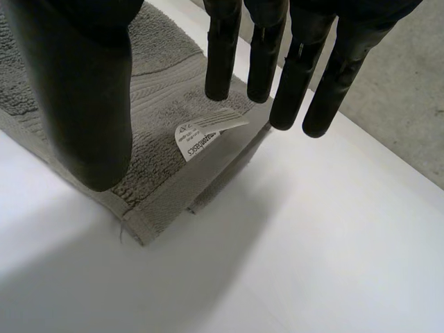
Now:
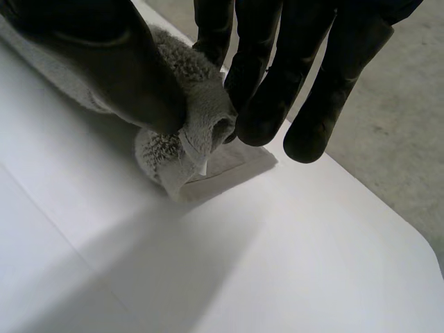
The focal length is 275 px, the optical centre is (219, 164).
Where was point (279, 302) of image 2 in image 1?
[394, 291]
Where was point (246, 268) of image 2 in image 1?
[351, 252]
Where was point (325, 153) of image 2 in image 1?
[377, 141]
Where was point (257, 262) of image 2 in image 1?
[359, 246]
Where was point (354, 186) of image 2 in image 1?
[414, 174]
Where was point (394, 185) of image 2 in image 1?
out of view
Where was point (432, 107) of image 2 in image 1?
out of view
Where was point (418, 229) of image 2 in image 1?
out of view
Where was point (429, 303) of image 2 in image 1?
out of view
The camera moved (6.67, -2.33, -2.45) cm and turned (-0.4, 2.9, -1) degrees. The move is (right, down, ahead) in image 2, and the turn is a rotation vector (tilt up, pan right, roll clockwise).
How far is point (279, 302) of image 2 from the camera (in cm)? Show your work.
Same point in image 1: (394, 291)
Lens distortion: small
Without the rotation = (394, 291) rotated by (0.4, -2.9, 1) degrees = (372, 288)
Shift in x = 372 - 279 = 93 px
Pixels from centre = 372 - 219 = 153 px
Depth = (focal length · move right - pixels from centre · move ahead) / shift = (275 · 6.67 - 153 · (-2.45)) / 93 = (1834.25 - (-374.85)) / 93 = 2209.1 / 93 = 23.8 cm
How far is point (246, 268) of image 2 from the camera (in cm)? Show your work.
Same point in image 1: (351, 252)
Lens distortion: small
Without the rotation = (351, 252) rotated by (0.4, -2.9, 1) degrees = (333, 250)
Shift in x = 333 - 246 = 87 px
Pixels from centre = 333 - 219 = 114 px
Depth = (focal length · move right - pixels from centre · move ahead) / shift = (275 · 6.67 - 114 · (-2.45)) / 87 = (1834.25 - (-279.3)) / 87 = 2113.55 / 87 = 24.3 cm
